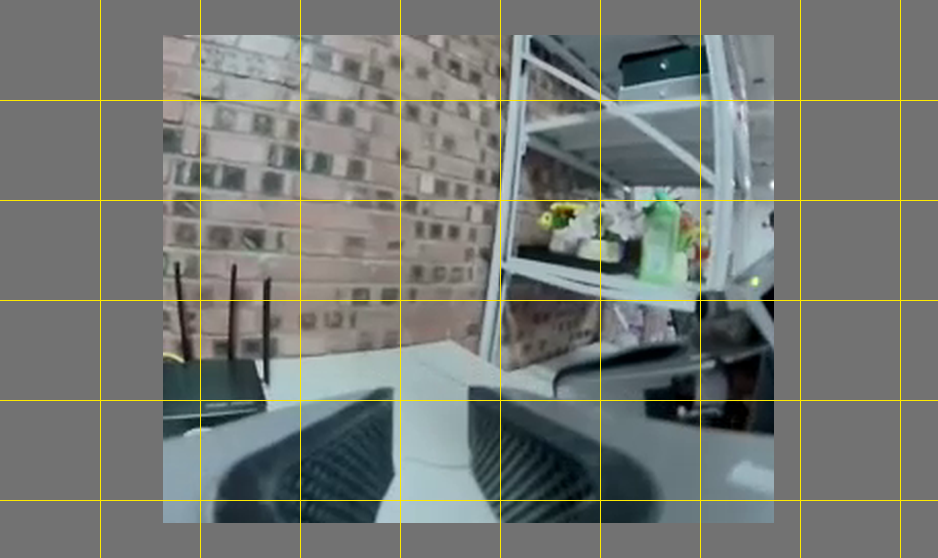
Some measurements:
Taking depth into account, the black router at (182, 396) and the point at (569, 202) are 129.5 cm apart.
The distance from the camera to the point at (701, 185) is 117.5 cm.
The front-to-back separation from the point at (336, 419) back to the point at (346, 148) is 51.7 cm.
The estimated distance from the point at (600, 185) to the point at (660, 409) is 138.9 cm.
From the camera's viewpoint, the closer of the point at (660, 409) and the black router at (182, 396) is the point at (660, 409).
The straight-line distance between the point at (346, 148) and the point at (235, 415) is 55.9 cm.
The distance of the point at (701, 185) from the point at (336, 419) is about 157.8 cm.
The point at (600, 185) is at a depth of 136.0 cm.
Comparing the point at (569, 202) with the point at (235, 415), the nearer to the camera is the point at (235, 415).
